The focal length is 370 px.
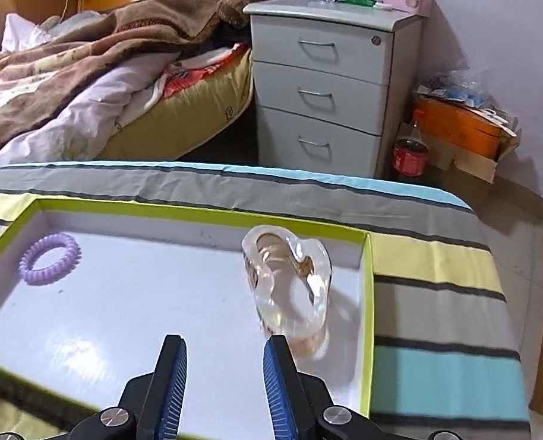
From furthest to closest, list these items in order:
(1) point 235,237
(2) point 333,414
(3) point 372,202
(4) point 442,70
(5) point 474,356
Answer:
(4) point 442,70
(3) point 372,202
(1) point 235,237
(5) point 474,356
(2) point 333,414

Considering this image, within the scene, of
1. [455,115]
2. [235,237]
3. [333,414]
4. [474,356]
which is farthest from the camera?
[455,115]

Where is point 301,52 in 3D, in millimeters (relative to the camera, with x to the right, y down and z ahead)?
(89, -438, 885)

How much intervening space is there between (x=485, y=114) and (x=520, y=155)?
0.268 metres

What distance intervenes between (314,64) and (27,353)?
2.947ft

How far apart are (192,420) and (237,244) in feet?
0.431

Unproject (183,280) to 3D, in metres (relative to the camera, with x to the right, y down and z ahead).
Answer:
(-0.061, 0.042, 0.248)

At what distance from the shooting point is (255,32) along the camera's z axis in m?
0.909

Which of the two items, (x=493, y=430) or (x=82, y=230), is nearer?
(x=493, y=430)

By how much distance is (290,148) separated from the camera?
109.5cm

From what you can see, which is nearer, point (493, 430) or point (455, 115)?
point (493, 430)

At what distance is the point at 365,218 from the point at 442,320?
0.111 meters

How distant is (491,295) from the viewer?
0.241 m

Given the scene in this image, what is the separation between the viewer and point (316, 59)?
87.7 centimetres

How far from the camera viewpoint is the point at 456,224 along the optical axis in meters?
0.302

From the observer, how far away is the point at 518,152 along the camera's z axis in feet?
3.567

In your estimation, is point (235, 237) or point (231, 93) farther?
point (231, 93)

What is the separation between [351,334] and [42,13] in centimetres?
229.9

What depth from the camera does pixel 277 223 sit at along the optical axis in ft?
0.829

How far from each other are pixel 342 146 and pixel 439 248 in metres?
0.757

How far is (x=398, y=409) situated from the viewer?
17.9cm

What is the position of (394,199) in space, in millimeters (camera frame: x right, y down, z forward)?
(114, -20, 326)

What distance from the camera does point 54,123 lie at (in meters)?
0.589
